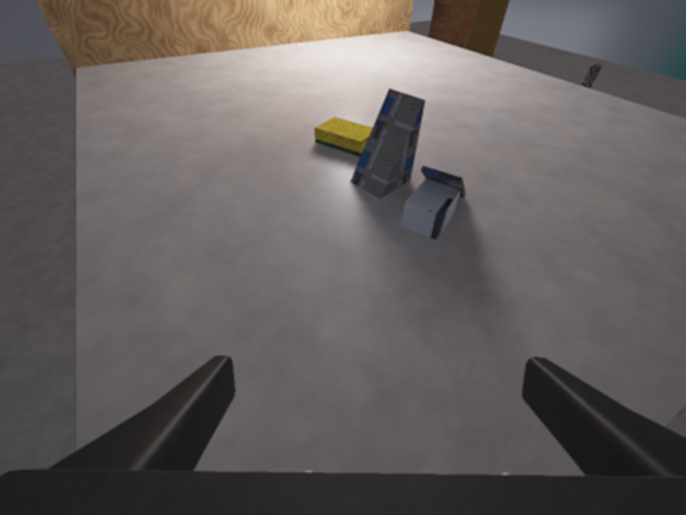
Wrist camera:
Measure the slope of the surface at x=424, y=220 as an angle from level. ~90°
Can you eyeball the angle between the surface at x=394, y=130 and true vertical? ~31°
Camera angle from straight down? ~45°
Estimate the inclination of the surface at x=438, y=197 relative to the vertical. ~90°
